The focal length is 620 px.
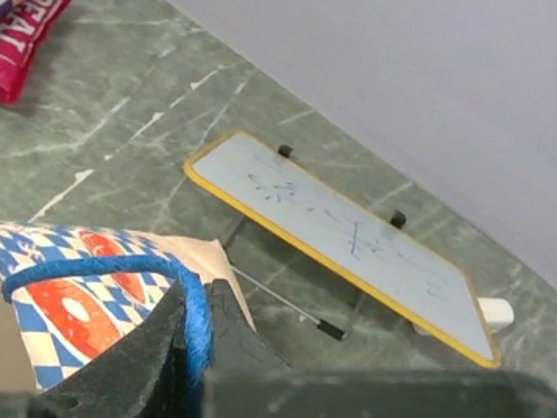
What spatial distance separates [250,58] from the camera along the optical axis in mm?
786

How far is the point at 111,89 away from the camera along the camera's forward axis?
0.679 m

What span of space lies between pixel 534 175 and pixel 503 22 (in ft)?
0.575

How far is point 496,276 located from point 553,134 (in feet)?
0.582

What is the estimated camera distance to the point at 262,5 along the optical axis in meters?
0.731

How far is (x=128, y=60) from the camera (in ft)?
2.335

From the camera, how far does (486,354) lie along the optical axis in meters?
0.493

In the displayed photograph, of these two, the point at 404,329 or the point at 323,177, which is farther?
the point at 323,177

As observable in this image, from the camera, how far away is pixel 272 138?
726 mm

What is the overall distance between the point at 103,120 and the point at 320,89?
0.270 metres

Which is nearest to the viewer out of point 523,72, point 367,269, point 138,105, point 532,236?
point 367,269

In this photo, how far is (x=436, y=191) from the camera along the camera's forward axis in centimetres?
76.7

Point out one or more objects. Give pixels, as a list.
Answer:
- bag [67, 297]

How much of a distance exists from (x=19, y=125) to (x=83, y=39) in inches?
5.96

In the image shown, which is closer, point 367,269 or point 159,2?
point 367,269

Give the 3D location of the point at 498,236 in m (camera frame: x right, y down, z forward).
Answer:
(0.264, 0.033, 0.762)

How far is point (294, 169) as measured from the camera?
65.5 cm

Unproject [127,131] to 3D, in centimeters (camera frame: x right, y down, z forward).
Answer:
(-16.4, -8.4, 65.4)
